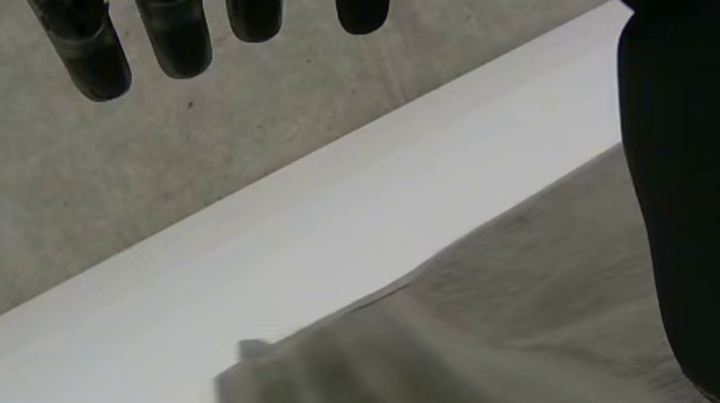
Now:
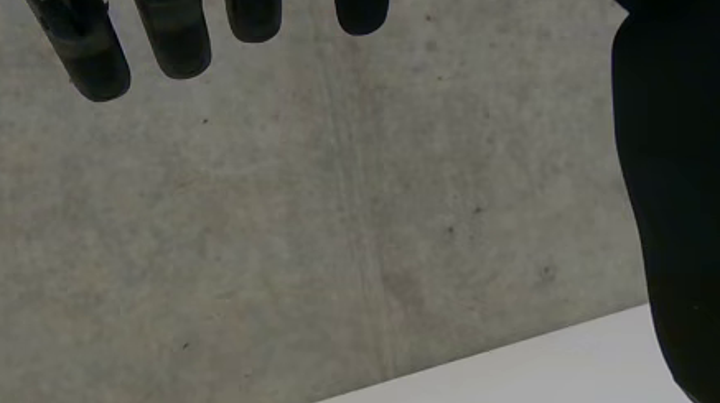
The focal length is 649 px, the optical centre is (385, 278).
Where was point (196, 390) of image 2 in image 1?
[213, 149]
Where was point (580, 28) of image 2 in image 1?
out of view
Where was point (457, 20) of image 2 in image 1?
out of view
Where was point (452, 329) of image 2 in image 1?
[453, 42]
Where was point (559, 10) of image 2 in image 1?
out of view
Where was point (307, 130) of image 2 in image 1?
out of view
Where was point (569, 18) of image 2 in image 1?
out of view
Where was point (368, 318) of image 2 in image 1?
[365, 43]
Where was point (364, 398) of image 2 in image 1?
[380, 124]
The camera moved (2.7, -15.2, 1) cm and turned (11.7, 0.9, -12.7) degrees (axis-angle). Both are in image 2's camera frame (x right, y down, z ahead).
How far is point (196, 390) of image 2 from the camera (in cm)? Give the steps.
Match in image 1: (213, 149)
Lens distortion: small
Corrected for the turn = (213, 149) rotated by (-11.7, -0.9, 12.7) degrees = (224, 247)
Disparity in y = 247 - 390 = -143 px
Pixels from centre = 247 - 278 = -31 px
Depth = (focal length × move down - pixels from centre × move ahead) / disparity = (649 × (-15.2) - (-31) × 1) / (-143) = (-9864.8 - (-31)) / (-143) = -9833.8 / (-143) = 68.8 cm
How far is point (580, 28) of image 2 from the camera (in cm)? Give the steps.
Match in image 1: out of view, so can't triangulate
Depth by eye ≈ 73.1 cm
